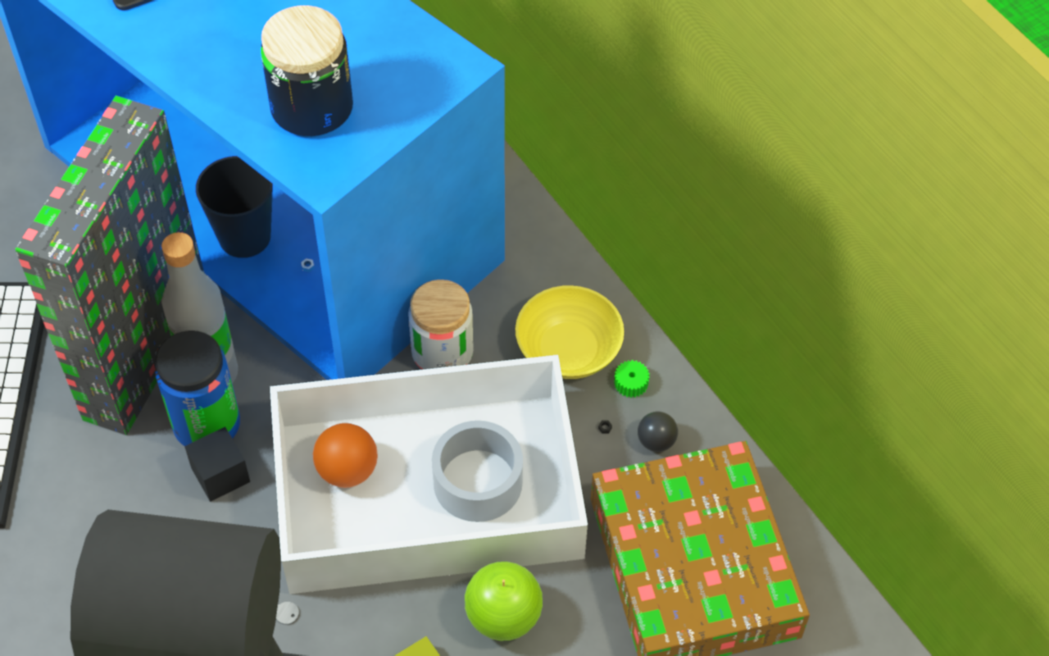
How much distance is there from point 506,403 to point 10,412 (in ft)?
1.72

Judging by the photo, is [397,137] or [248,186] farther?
[248,186]

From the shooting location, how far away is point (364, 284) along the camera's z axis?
1766 millimetres

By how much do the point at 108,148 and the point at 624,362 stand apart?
590mm

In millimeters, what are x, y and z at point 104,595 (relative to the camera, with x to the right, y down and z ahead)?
(-280, 178, 1168)

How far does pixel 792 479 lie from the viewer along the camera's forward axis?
2565 millimetres

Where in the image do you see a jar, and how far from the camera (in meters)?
(196, 386), 1.747 meters

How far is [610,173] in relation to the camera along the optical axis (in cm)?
261.9

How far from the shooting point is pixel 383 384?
1.82m

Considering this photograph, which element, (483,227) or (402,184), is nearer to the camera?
(402,184)

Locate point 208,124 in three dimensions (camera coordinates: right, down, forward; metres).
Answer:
(-0.302, -0.195, 1.679)

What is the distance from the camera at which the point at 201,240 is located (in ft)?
6.53

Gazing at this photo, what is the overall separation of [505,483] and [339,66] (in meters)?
0.46

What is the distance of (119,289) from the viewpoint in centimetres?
173.3

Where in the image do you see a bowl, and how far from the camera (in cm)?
[570, 330], 193.8 cm

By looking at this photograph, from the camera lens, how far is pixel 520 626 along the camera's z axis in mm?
1695

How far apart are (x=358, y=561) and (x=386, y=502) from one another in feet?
0.36

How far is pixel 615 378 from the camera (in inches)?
74.47

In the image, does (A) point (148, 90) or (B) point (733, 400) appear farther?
(B) point (733, 400)
